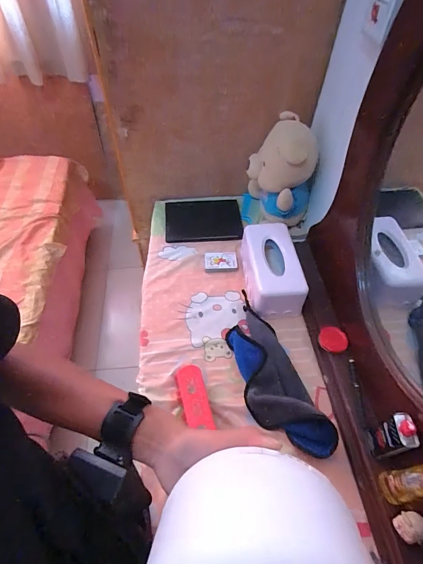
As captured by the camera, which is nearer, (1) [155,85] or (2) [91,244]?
(1) [155,85]

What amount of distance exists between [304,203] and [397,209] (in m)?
0.35

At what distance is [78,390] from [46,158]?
5.013 ft

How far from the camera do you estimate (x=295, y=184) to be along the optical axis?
872mm

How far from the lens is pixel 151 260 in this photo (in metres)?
0.93

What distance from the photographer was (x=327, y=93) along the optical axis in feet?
2.44

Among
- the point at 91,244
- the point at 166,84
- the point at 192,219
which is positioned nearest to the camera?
the point at 166,84

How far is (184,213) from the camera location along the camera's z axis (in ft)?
3.46

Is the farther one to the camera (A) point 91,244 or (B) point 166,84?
(A) point 91,244

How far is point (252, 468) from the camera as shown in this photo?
25.5 cm

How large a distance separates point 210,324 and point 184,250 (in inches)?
10.39

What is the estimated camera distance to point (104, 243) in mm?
1888

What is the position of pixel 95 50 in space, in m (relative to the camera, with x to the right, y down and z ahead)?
(-0.276, -0.545, 0.772)

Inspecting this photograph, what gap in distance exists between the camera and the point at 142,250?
4.221 feet

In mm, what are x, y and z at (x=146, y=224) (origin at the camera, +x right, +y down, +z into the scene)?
(-240, -209, 1182)

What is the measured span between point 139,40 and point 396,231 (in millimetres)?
772

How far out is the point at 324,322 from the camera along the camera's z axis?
780 mm

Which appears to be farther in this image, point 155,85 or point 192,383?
point 155,85

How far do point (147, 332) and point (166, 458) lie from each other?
499mm

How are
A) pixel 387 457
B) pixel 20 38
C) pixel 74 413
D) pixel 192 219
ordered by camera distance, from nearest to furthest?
pixel 74 413 → pixel 387 457 → pixel 192 219 → pixel 20 38

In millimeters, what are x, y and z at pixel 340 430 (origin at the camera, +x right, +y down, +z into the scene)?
(253, 293, 636)

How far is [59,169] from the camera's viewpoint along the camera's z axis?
1551 mm

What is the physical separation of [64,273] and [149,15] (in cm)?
137.2
